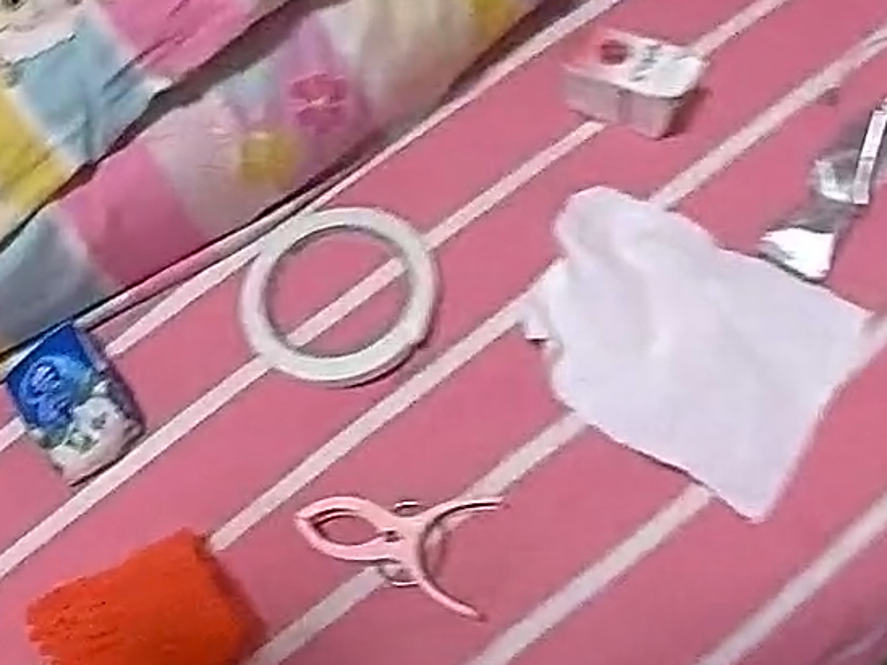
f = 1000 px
**Question:** Using top-left origin pixel coordinates, which of the crumpled silver wrapper near x=845, y=185 or the small pink-white packet near x=635, y=80 has the maximum vertical coordinate?
**Answer:** the crumpled silver wrapper

**Question:** Which border of the image, right or left, is farther from the small pink-white packet near x=635, y=80?
**Answer:** left

**Question:** In which direction, right or left, would the small pink-white packet near x=635, y=80 travel across the frame if it were taken away from the middle?
**Answer:** right

**Question:** In the camera image, the pink clip near x=408, y=537 is present on which side of the blue packet near x=76, y=400: left or right?
**Answer:** right

**Question:** If you guide a person sharing the camera's view toward the blue packet near x=76, y=400 by clock directions, with 12 straight ahead, is it closer to 9 o'clock or 3 o'clock?
**Answer:** 9 o'clock

**Question:** Starting at the pink clip near x=408, y=537 in the picture, which direction, left or right, leads horizontally to the white tissue near x=691, y=355?
**Answer:** right

